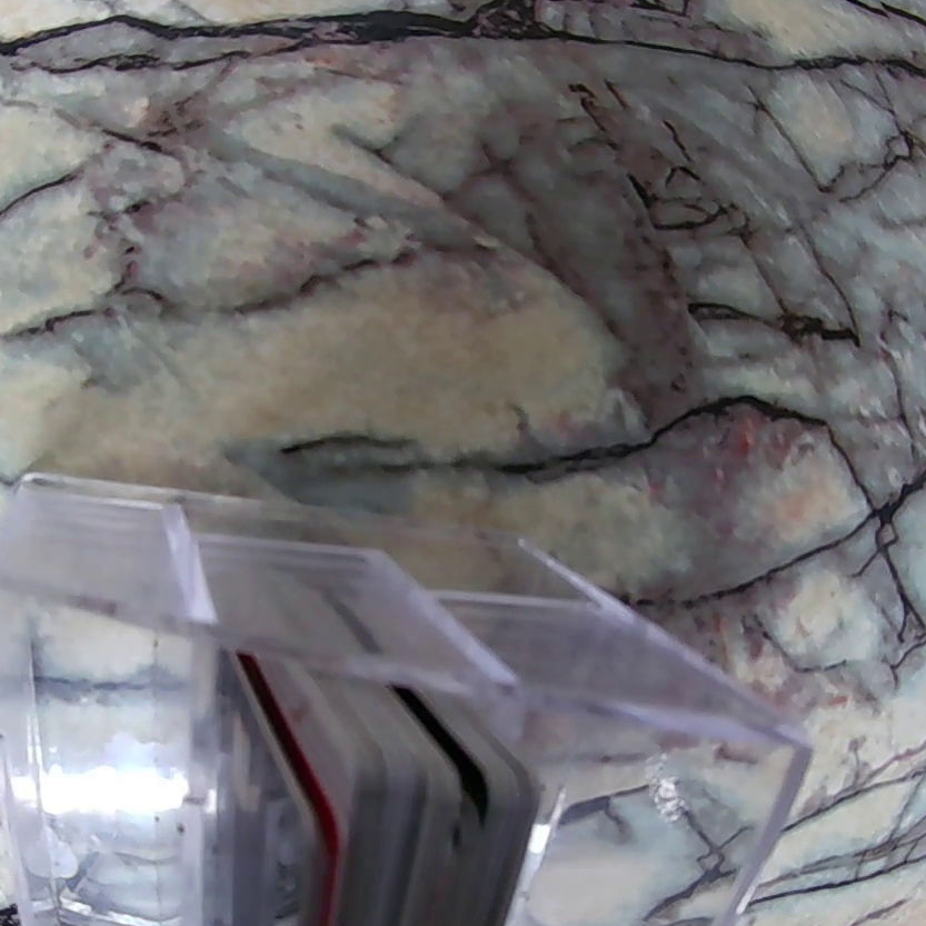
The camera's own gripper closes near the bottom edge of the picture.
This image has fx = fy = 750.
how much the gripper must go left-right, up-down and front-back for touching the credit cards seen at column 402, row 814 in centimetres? 0.1 centimeters to the right, 3.6 centimeters up and 1.4 centimeters back in the hand's frame.
